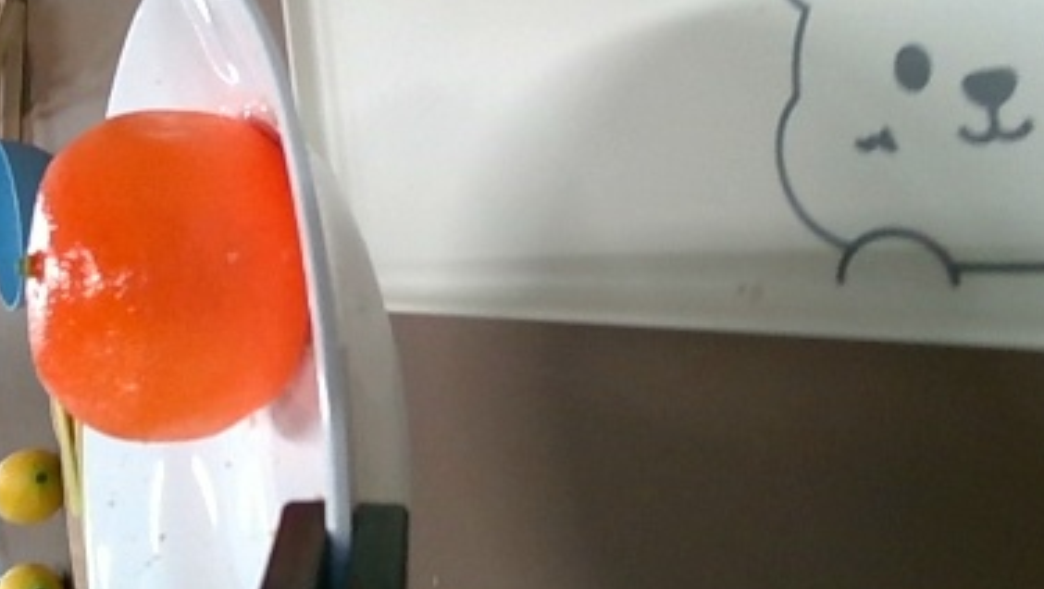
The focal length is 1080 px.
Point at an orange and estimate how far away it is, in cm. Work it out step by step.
Position in the image: (165, 273)
Edge pixels: (167, 112), (167, 437)
Apparent size = 437 - 112 = 325 px
Actual size ~ 6.5 cm
Depth = focal length * actual size / apparent size = 1080 * 6.5 / 325 = 21.6 cm
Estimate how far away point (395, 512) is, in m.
0.155
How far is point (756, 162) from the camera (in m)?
0.278
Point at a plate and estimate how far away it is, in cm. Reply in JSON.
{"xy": [181, 515], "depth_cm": 28.9}
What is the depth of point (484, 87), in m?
0.373
